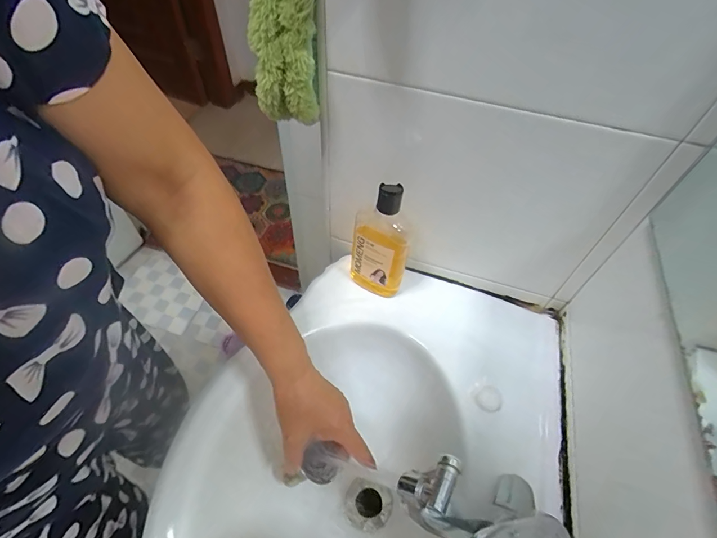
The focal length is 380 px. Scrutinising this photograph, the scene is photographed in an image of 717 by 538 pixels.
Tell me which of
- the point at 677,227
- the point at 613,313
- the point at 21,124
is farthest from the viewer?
the point at 613,313

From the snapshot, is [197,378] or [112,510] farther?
[197,378]

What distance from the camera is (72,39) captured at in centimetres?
20.3

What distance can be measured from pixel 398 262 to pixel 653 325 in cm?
34.4

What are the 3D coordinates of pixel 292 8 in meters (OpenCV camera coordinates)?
(-0.058, -0.230, 0.334)

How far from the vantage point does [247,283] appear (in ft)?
1.11

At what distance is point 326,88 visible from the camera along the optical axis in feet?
1.32

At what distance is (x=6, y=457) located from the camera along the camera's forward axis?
218 millimetres

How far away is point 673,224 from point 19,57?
1.948 ft

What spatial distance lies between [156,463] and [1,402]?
2.493 feet

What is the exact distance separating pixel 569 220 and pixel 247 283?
0.38 m

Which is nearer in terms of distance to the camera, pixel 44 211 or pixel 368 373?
pixel 44 211

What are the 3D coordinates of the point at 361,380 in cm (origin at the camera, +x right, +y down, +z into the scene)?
(0.4, 15.8, 53.5)

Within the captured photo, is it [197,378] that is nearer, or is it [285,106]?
[285,106]

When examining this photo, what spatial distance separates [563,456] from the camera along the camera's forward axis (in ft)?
1.42

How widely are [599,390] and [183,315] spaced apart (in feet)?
4.02

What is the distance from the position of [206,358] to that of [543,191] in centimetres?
112.0

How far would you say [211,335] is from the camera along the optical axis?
1276 millimetres

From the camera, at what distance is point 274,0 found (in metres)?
0.34

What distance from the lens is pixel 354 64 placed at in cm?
37.1

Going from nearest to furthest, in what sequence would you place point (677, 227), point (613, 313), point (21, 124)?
point (21, 124) < point (677, 227) < point (613, 313)

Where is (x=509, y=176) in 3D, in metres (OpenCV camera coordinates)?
(0.169, -0.104, 0.424)

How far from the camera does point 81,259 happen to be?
0.24 m
